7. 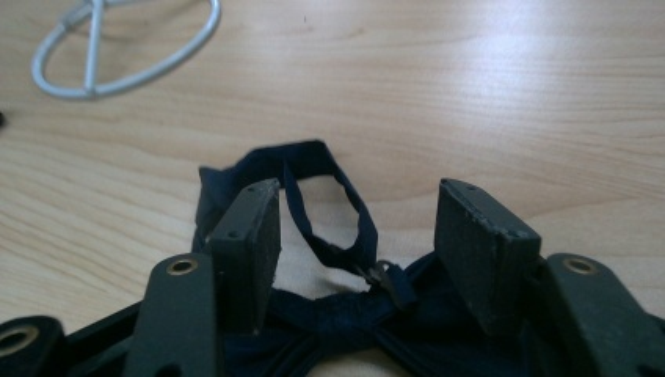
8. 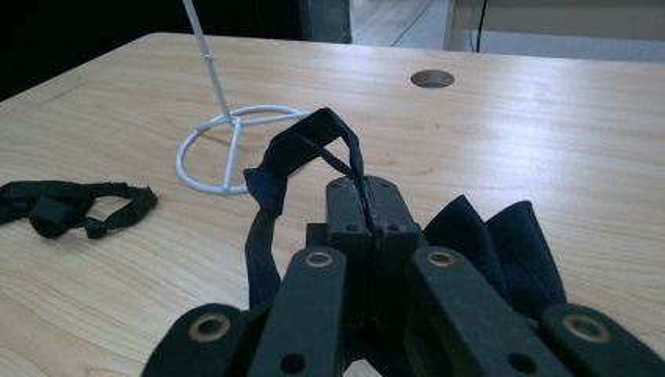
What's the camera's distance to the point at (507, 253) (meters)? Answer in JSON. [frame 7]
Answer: {"value_m": 0.068}
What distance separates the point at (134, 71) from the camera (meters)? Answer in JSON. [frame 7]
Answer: {"value_m": 0.221}
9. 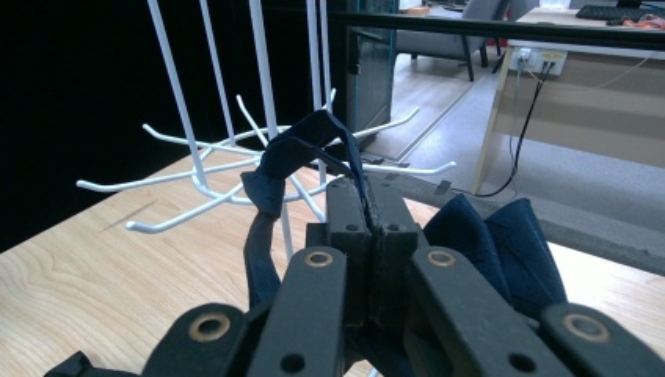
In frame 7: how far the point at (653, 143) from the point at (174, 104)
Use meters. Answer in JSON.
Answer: {"value_m": 0.227}
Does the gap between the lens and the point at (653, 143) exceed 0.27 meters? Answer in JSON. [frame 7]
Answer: {"value": false}
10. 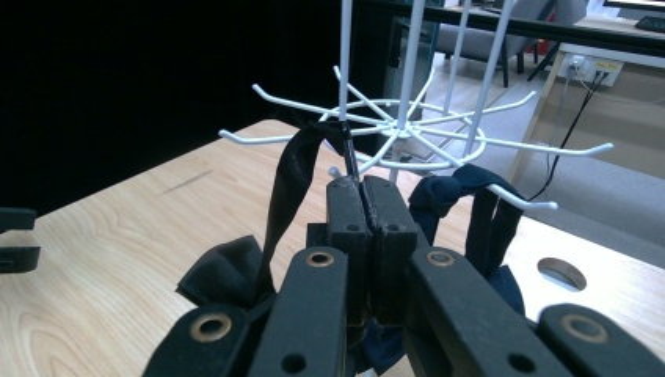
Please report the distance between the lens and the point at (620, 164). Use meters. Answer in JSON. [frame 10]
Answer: {"value_m": 1.228}
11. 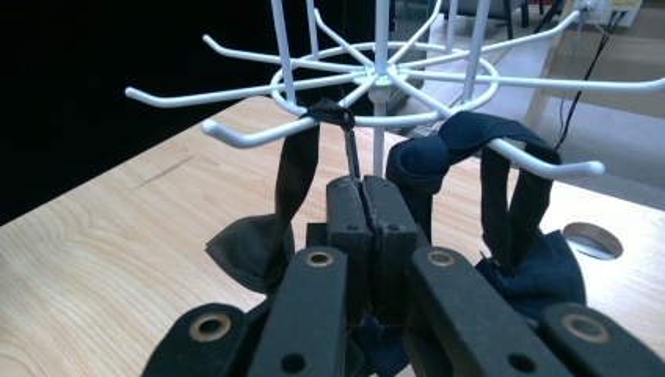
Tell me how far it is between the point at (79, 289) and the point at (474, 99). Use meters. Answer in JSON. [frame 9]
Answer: {"value_m": 2.691}
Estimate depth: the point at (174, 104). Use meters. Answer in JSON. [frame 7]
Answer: {"value_m": 0.195}
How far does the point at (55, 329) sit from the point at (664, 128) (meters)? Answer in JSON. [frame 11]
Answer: {"value_m": 2.307}
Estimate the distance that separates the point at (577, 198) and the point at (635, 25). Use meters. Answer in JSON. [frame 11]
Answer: {"value_m": 1.036}
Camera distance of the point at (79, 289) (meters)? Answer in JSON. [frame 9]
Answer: {"value_m": 0.388}
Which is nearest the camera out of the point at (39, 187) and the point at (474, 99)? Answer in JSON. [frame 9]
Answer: {"value": "point at (39, 187)"}
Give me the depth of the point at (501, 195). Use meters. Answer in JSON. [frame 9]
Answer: {"value_m": 1.585}
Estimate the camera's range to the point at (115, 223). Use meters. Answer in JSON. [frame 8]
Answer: {"value_m": 0.255}
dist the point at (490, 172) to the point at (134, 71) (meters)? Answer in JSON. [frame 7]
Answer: {"value_m": 0.221}
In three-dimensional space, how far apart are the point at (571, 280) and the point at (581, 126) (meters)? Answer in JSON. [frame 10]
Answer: {"value_m": 1.109}
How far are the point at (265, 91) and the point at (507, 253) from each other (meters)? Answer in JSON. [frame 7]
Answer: {"value_m": 0.155}
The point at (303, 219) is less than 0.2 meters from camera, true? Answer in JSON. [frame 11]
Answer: {"value": false}
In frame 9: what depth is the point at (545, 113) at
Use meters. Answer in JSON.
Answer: {"value_m": 1.263}
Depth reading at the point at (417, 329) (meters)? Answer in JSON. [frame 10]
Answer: {"value_m": 0.074}
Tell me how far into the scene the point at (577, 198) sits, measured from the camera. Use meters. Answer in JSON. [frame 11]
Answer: {"value_m": 0.380}
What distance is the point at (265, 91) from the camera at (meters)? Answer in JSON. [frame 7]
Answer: {"value_m": 0.188}
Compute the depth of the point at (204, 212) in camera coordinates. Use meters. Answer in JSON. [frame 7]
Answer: {"value_m": 0.138}
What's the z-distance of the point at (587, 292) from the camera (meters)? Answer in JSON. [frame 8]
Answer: {"value_m": 0.189}
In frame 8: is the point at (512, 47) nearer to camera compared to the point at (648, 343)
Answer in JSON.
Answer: {"value": false}
